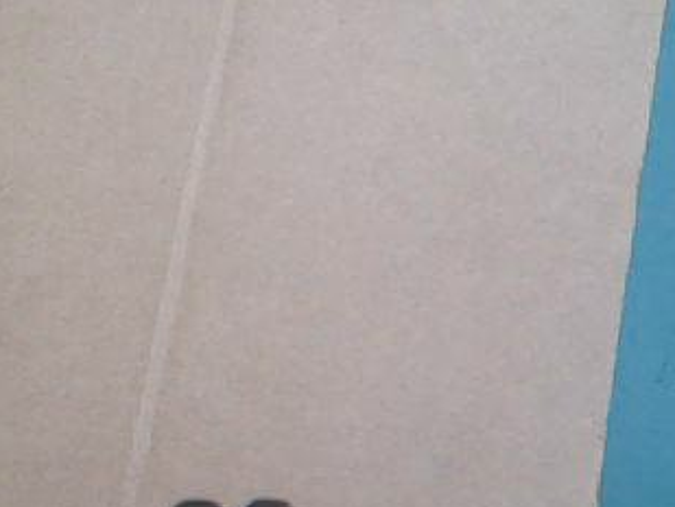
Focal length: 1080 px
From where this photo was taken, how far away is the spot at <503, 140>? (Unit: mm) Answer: around 256 mm
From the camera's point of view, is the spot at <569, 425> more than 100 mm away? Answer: yes
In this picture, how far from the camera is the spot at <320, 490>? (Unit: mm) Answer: around 235 mm
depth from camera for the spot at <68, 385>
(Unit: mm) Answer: around 239 mm
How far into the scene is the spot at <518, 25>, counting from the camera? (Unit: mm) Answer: around 263 mm
